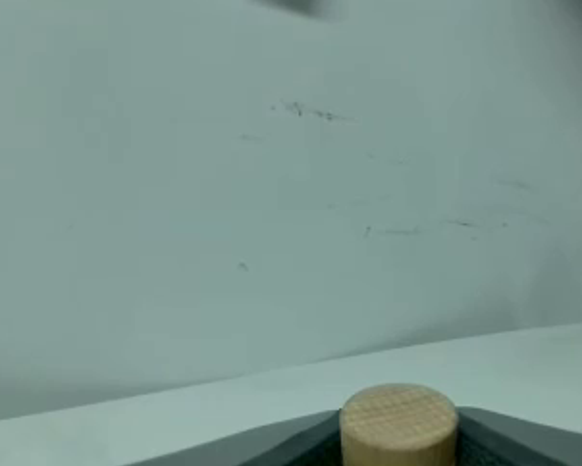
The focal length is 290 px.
Input: What depth does the camera see the surface at [554, 54] at?
Output: About 52.4 centimeters.
Input: What depth does the camera see the surface at [538, 18] at?
Output: About 51.9 centimeters.
Input: What depth does the camera see the surface at [396, 131] at?
Output: About 38.4 centimeters.
Input: What depth does the camera see the surface at [519, 64] at?
Output: About 47.3 centimeters.
Input: What depth does the camera see the surface at [521, 18] at?
Output: About 49.3 centimeters.
